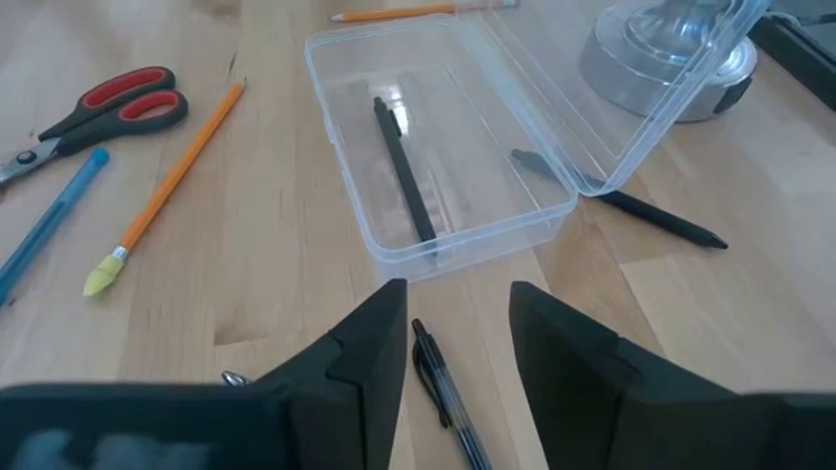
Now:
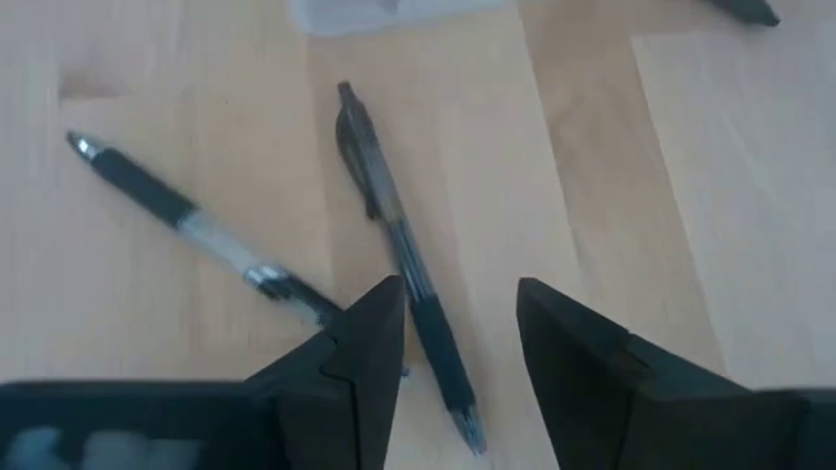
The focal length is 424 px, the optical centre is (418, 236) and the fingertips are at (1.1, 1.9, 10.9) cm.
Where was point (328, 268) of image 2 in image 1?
[413, 469]
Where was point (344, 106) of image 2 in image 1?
[417, 336]
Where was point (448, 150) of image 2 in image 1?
[497, 365]
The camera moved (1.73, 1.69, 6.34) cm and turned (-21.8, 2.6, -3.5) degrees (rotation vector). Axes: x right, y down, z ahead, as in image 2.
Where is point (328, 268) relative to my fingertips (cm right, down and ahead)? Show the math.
Match in image 1: (413, 469)
Lens distortion: small
Corrected for the turn = (413, 469) rotated by (21.8, -2.6, 3.5) degrees = (387, 287)
Parallax in x = 387 - 328 = 59 px
Pixels from centre = 387 - 418 = -31 px
Depth = (focal length * move right - pixels from centre * move ahead) / parallax = (424 * 1.73 - (-31) * 6.34) / 59 = (733.52 - (-196.54)) / 59 = 930.06 / 59 = 15.8 cm
Right of the camera = (x - centre x) * depth / focal length = (328 - 418) * 15.8 / 424 = -3.4 cm
Down from the camera = (y - centre y) * depth / focal length = (268 - 236) * 15.8 / 424 = 1.2 cm
Offset = (right, down, depth) - fingertips = (-3.4, 1.2, 15.8) - (1.1, 1.9, 10.9) = (-4.5, -0.7, 4.9) cm
If I closed now, would that point be between the fingertips? no
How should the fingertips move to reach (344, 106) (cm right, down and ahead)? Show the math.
Match in image 1: (417, 336)
Lens distortion: small
Corrected for the turn = (417, 336) rotated by (21.8, -2.6, 3.5) degrees = (397, 172)
Parallax in y = 172 - 106 = 66 px
Pixels from centre = 172 - 236 = -64 px
Depth = (focal length * move down - pixels from centre * move ahead) / parallax = (424 * 1.69 - (-64) * 6.34) / 66 = (716.56 - (-405.76)) / 66 = 1122.32 / 66 = 17.0 cm
Right of the camera = (x - centre x) * depth / focal length = (344 - 418) * 17.0 / 424 = -3.0 cm
Down from the camera = (y - centre y) * depth / focal length = (106 - 236) * 17.0 / 424 = -5.2 cm
Offset = (right, down, depth) - fingertips = (-3.0, -5.2, 17.0) - (1.1, 1.9, 10.9) = (-4.1, -7.1, 6.1) cm
If I closed now, would that point be between the fingertips? no
